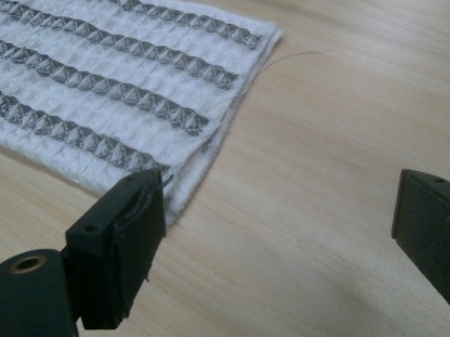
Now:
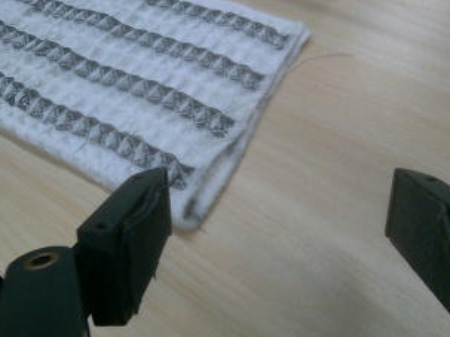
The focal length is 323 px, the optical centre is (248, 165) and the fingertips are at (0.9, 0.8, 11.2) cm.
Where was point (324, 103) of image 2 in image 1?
[295, 99]
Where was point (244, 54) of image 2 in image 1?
[218, 55]
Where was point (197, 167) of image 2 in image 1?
[172, 165]
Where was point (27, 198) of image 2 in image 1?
[7, 202]
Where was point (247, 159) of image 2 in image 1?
[221, 156]
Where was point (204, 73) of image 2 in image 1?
[179, 75]
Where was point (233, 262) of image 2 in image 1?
[210, 255]
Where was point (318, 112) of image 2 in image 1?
[290, 108]
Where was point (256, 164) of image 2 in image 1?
[230, 160]
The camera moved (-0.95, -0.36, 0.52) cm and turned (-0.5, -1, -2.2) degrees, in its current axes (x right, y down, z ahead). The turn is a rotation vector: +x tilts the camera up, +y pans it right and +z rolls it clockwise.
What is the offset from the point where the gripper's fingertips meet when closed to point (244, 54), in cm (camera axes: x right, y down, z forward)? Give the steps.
Match in image 1: (218, 55)
Lens distortion: small
Without the rotation = (218, 55) rotated by (0.5, 1, 2.2) degrees = (228, 51)
Shift in x = 228 - 244 = -16 px
Pixels from centre = 228 - 248 = -20 px
Depth = (focal length · move right - pixels from centre · move ahead) / shift = (323 · (-0.95) - (-20) · 0.52) / (-16) = (-306.85 - (-10.4)) / (-16) = -296.45 / (-16) = 18.5 cm
Right of the camera = (x - centre x) · depth / focal length = (244 - 248) · 18.5 / 323 = -0.2 cm
Down from the camera = (y - centre y) · depth / focal length = (54 - 165) · 18.5 / 323 = -6.4 cm
From the fingertips = (right, down, depth) - fingertips = (-0.2, -6.4, 18.5) - (0.9, 0.8, 11.2) = (-1.1, -7.2, 7.3) cm
Between the fingers? no
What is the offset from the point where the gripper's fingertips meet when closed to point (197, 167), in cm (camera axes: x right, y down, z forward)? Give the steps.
Match in image 1: (172, 165)
Lens distortion: small
Without the rotation = (172, 165) rotated by (0.5, 1, 2.2) degrees = (178, 159)
Shift in x = 178 - 197 = -19 px
Pixels from centre = 178 - 248 = -70 px
Depth = (focal length · move right - pixels from centre · move ahead) / shift = (323 · (-0.95) - (-70) · 0.52) / (-19) = (-306.85 - (-36.4)) / (-19) = -270.45 / (-19) = 14.2 cm
Right of the camera = (x - centre x) · depth / focal length = (197 - 248) · 14.2 / 323 = -2.2 cm
Down from the camera = (y - centre y) · depth / focal length = (167 - 165) · 14.2 / 323 = 0.1 cm
From the fingertips = (right, down, depth) - fingertips = (-2.2, 0.1, 14.2) - (0.9, 0.8, 11.2) = (-3.1, -0.7, 3.0) cm
Between the fingers? no
